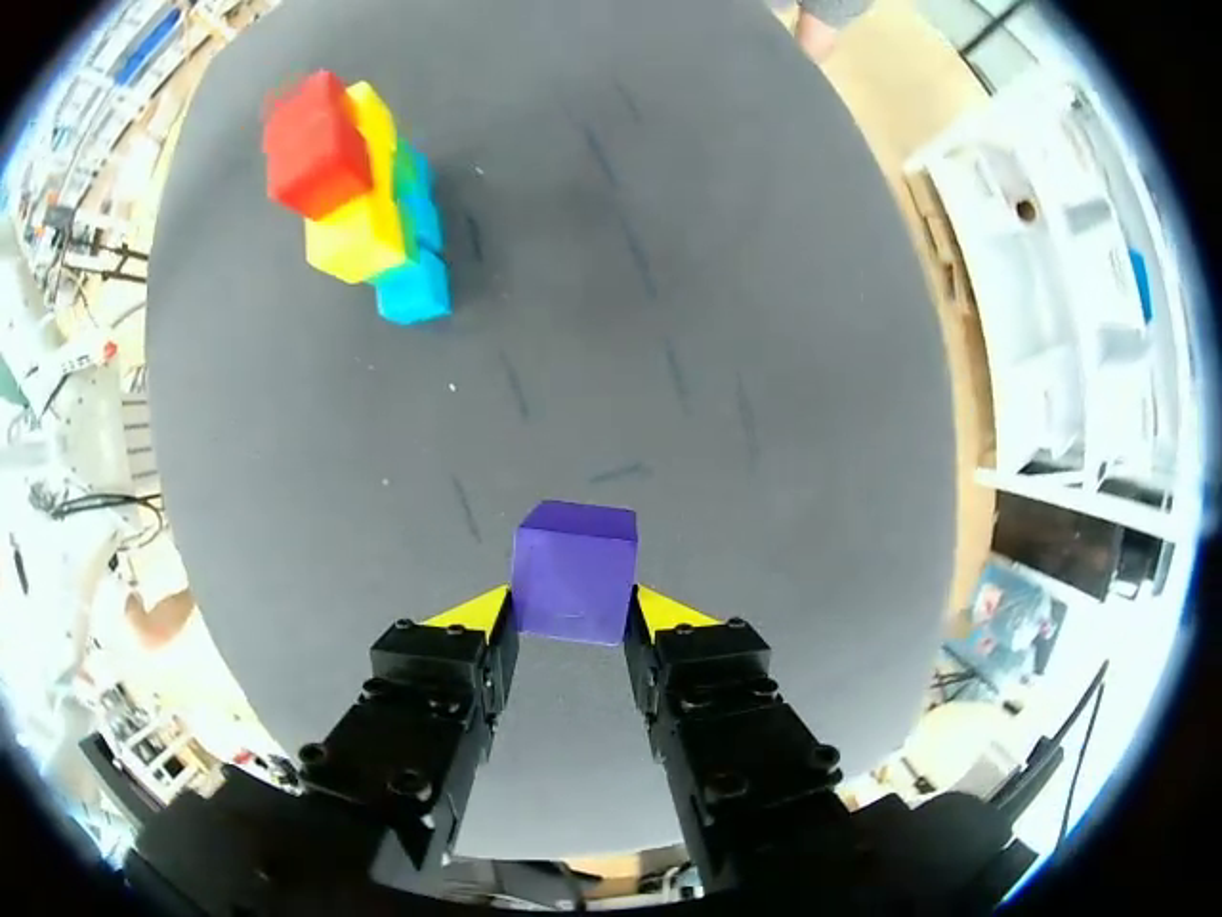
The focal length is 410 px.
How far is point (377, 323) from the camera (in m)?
0.208
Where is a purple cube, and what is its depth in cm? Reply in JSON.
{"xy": [575, 566], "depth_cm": 9.2}
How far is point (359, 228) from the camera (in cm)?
11.7
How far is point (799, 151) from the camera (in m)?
0.189
